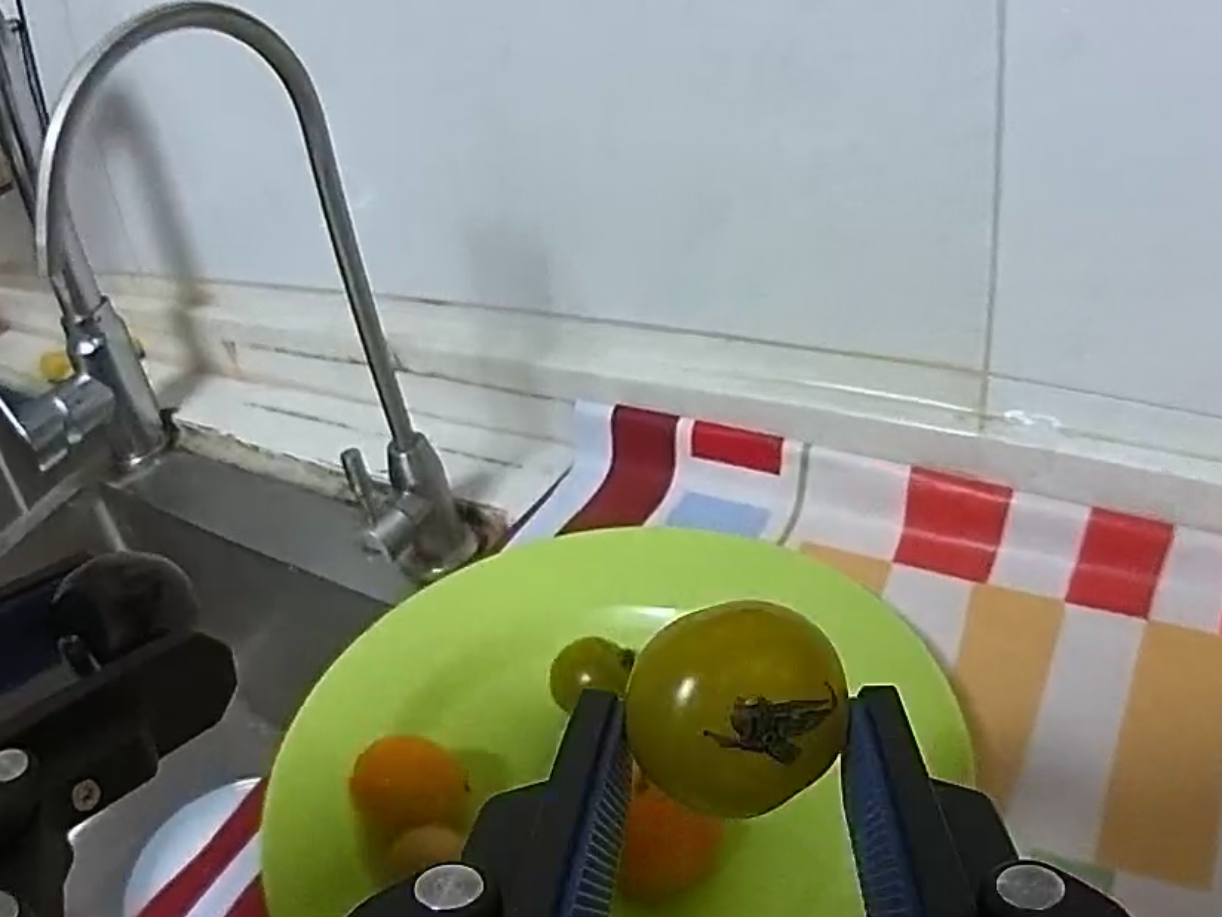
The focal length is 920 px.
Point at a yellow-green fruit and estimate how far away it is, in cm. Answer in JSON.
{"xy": [734, 704], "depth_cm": 10.9}
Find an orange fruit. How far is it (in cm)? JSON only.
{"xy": [405, 778], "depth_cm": 24.5}
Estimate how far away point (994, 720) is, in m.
0.287
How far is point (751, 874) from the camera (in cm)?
24.3
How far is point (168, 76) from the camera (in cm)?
43.4
